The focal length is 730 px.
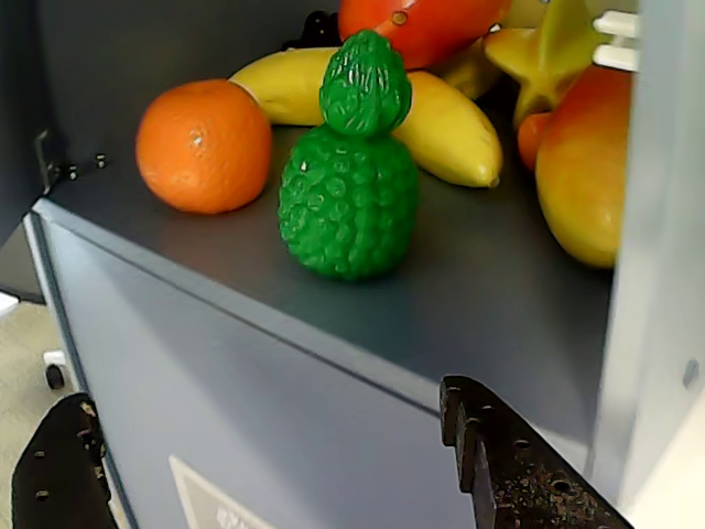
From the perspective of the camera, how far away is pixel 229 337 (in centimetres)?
24.5

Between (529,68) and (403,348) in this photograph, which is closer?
(403,348)

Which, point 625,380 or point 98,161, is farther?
point 98,161

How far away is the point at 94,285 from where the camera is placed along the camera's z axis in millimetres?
307

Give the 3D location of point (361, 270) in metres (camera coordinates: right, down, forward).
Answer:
(-0.005, 0.003, 0.212)

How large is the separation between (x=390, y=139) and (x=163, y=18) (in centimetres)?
16.1

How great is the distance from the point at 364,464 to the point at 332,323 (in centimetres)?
5.1

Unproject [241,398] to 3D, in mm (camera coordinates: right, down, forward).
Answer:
(-50, 50, 262)

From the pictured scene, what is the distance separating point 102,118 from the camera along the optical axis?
308 mm

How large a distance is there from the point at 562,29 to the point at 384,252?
12.6cm

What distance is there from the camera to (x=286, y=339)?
220 mm

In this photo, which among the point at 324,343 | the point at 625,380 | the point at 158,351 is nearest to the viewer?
the point at 625,380

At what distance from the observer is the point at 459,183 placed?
0.894ft

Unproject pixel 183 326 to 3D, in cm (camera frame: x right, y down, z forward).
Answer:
(-7.2, 2.4, 26.5)

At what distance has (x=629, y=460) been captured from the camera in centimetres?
15.5

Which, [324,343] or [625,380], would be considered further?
[324,343]

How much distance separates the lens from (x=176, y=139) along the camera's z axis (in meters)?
0.25

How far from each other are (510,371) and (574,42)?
0.481 feet

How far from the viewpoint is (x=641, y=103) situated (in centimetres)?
11.4

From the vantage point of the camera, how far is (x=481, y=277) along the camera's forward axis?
0.22m

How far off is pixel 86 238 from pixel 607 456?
219 millimetres

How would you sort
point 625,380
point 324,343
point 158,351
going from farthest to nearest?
1. point 158,351
2. point 324,343
3. point 625,380

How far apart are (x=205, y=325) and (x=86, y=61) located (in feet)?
0.42
